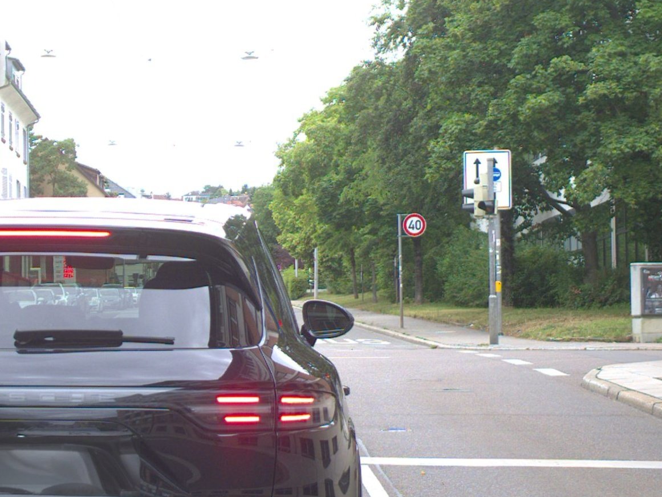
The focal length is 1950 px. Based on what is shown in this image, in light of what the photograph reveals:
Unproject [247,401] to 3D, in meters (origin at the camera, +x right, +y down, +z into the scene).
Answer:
(-0.23, 0.42, 5.37)

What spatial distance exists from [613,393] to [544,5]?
84.7 ft

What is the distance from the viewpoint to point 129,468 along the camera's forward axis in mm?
5294

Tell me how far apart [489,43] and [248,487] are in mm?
39722

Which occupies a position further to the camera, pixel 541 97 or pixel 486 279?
pixel 486 279

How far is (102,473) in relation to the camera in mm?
5268

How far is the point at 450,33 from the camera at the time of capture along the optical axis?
5561 centimetres

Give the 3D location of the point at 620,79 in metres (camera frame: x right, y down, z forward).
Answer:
(6.98, -4.04, 47.45)

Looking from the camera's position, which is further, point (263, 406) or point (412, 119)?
point (412, 119)

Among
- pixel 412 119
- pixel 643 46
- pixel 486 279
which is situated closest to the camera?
pixel 643 46

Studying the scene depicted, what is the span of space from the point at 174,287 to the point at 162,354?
7.5 inches

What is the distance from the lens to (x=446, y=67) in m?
46.2

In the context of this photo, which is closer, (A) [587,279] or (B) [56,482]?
(B) [56,482]

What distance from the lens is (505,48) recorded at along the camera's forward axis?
4384 cm

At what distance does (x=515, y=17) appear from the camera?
43978 mm

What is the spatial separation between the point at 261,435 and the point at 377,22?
5846 cm

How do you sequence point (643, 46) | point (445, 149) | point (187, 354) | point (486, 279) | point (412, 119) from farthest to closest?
1. point (486, 279)
2. point (412, 119)
3. point (445, 149)
4. point (643, 46)
5. point (187, 354)

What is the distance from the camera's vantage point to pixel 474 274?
71.8m

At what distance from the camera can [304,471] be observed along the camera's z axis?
539 cm

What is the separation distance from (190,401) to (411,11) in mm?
58437

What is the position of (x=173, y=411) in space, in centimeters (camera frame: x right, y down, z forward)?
(-43, 44, 532)

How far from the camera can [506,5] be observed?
44378 millimetres

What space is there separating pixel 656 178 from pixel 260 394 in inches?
1440
